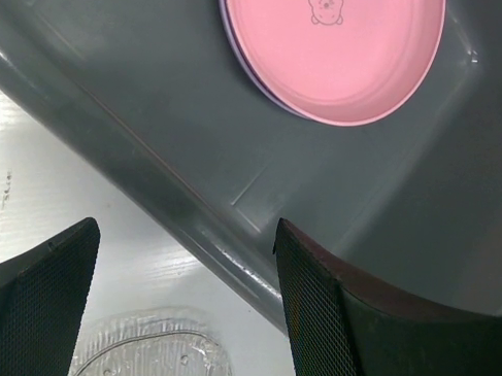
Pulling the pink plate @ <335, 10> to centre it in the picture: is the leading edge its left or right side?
Left
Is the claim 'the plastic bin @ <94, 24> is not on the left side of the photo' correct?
No
